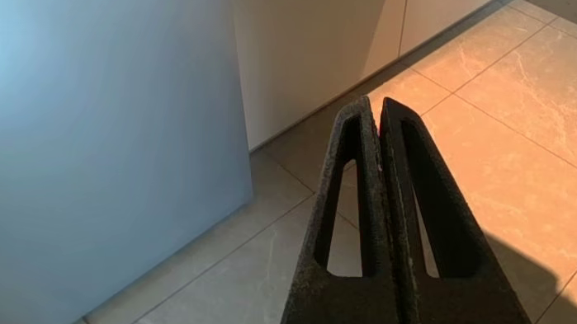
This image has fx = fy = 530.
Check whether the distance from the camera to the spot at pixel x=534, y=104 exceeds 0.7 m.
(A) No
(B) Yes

B

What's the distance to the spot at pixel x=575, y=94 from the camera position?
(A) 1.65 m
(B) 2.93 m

A

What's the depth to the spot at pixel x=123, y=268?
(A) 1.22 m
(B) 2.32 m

A

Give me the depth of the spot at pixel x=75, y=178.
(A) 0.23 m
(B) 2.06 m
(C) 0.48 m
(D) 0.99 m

D

